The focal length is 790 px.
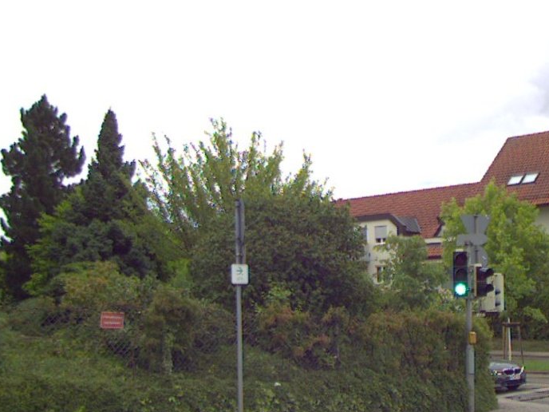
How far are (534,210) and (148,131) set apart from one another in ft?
127

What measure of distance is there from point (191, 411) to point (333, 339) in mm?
3541

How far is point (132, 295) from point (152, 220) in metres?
5.50

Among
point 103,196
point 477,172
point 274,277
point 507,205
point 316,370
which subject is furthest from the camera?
point 477,172

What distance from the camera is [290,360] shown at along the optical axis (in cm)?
1244

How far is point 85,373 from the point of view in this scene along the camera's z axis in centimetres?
1026

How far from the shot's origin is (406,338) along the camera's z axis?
523 inches

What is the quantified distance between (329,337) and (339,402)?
4.85 feet

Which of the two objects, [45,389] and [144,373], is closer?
[45,389]

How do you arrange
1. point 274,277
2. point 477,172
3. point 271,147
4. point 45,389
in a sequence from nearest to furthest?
point 45,389, point 274,277, point 271,147, point 477,172

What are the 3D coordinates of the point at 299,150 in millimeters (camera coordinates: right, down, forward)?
(578, -1162, 17842)

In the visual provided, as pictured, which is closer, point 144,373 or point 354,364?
point 144,373

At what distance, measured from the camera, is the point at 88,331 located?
471 inches

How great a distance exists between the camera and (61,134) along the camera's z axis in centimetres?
2411

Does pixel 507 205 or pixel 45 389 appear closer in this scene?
pixel 45 389

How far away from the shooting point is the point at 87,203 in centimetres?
2039

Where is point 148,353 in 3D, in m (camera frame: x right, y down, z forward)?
(-1.64, 1.84, 10.20)

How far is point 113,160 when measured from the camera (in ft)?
67.9

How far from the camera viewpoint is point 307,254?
522 inches

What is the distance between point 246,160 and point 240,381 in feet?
25.1

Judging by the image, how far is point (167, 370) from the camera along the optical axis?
10153 millimetres

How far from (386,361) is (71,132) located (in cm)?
1411

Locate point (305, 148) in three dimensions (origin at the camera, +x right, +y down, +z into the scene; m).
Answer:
(0.71, -1.23, 18.30)
